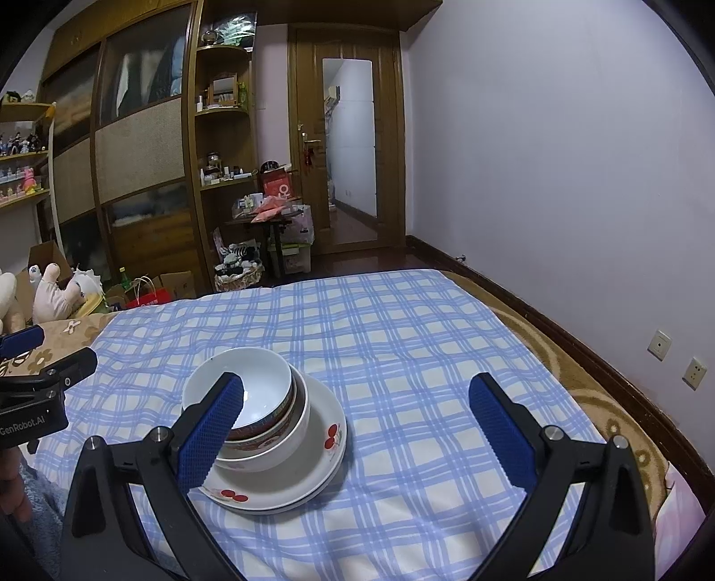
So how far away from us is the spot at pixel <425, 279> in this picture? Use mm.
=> 636 mm
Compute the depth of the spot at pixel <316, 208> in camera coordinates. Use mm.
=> 2069 mm
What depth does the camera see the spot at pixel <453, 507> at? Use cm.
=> 18.0 cm
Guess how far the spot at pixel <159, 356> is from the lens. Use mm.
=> 407 mm
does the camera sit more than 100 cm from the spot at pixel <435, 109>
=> yes
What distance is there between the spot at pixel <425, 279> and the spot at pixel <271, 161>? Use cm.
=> 159.8 cm
